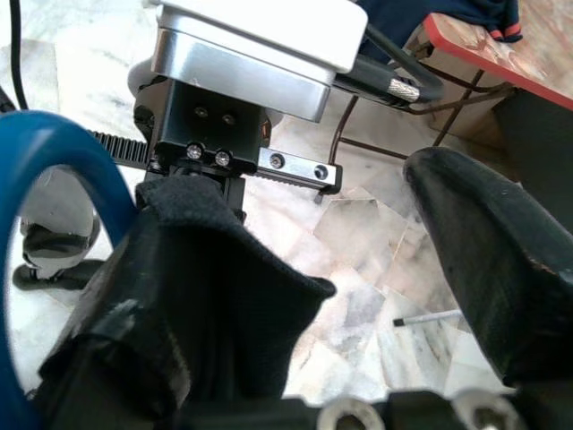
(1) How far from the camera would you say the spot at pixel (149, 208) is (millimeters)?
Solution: 76 mm.
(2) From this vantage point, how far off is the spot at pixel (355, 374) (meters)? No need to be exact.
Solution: 0.92 m.
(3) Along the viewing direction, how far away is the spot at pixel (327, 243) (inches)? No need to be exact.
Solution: 41 in.
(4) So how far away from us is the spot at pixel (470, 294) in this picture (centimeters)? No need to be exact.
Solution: 7 cm.
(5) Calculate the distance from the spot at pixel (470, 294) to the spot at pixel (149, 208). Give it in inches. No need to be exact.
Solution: 3 in.
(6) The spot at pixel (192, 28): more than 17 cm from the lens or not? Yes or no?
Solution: No.
